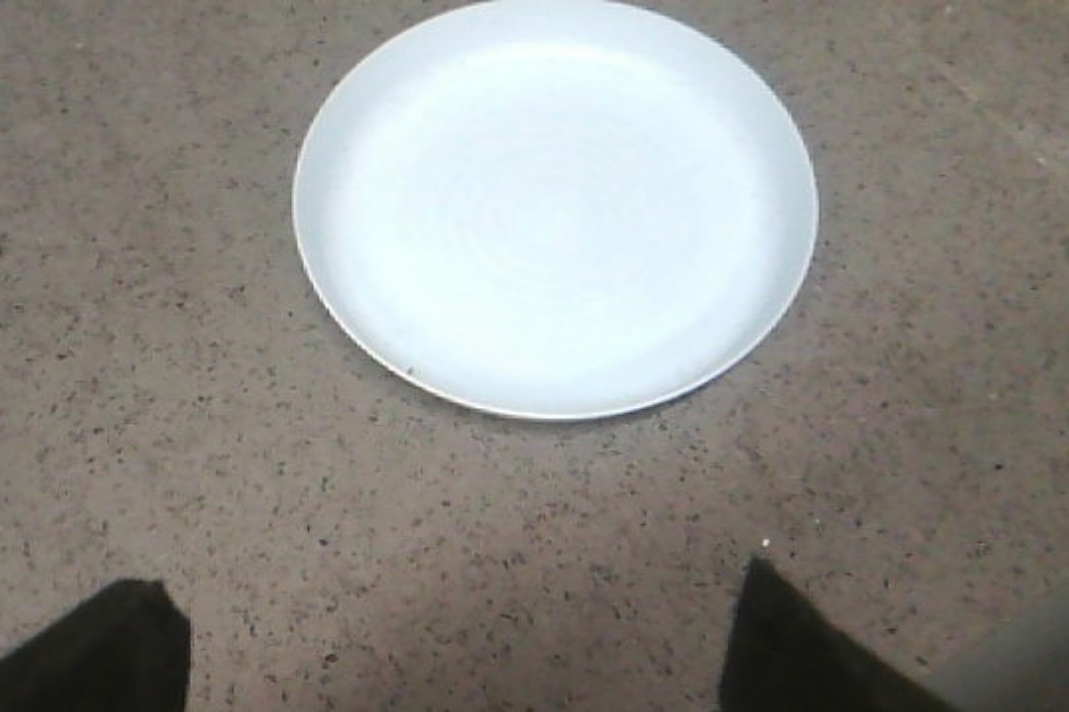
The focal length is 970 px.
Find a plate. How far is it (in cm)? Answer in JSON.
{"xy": [554, 203], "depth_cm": 35.7}
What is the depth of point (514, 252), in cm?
34.9
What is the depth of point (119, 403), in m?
0.333
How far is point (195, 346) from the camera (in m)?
0.342
